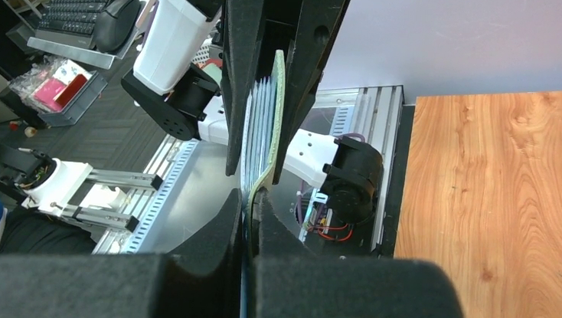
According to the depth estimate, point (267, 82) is 161 millimetres from the camera.
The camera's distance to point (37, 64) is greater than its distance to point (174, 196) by 2687 millimetres.
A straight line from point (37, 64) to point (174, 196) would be 3775 millimetres long.
